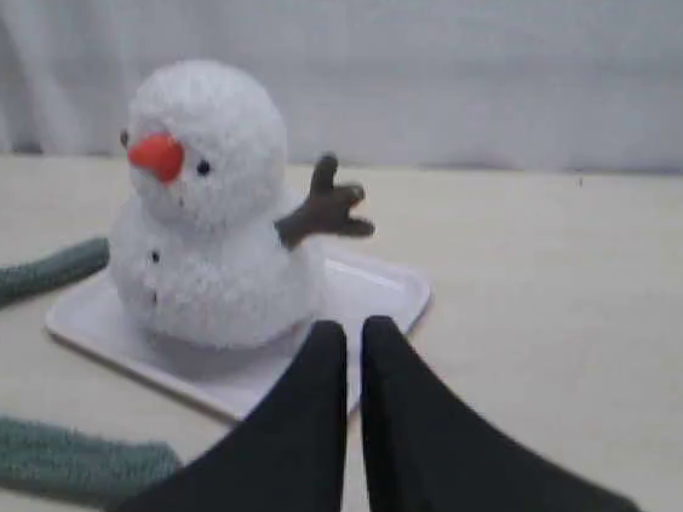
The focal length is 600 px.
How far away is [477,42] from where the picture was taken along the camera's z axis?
25.38 inches

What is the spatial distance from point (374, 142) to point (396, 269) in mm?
265

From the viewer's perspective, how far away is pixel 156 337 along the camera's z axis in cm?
44.0

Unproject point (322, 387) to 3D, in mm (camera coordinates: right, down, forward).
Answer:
(-3, 19, 89)

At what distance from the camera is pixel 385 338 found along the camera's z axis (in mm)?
106

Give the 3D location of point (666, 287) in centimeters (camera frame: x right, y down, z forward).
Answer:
(25.9, 2.5, 48.8)

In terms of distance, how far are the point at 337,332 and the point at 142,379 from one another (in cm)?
33.2

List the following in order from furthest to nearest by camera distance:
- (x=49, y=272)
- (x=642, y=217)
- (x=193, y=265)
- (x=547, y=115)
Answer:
(x=547, y=115), (x=642, y=217), (x=49, y=272), (x=193, y=265)

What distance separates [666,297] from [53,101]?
713 millimetres

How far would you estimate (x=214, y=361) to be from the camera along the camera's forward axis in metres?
0.417

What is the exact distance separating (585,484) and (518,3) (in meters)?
0.644

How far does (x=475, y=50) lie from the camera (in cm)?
64.9

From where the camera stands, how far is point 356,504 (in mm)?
337

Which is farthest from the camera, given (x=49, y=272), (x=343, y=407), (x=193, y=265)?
(x=49, y=272)

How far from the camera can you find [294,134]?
73.3cm

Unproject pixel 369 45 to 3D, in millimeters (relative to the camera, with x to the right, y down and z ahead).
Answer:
(32, -236, 660)

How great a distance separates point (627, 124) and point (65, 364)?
2.019 ft

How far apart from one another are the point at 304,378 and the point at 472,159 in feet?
2.182

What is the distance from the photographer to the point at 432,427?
77mm

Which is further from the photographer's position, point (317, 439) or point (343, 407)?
point (343, 407)

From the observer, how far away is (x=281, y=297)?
0.399m

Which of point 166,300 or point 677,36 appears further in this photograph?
point 677,36

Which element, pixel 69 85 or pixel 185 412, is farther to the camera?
pixel 69 85
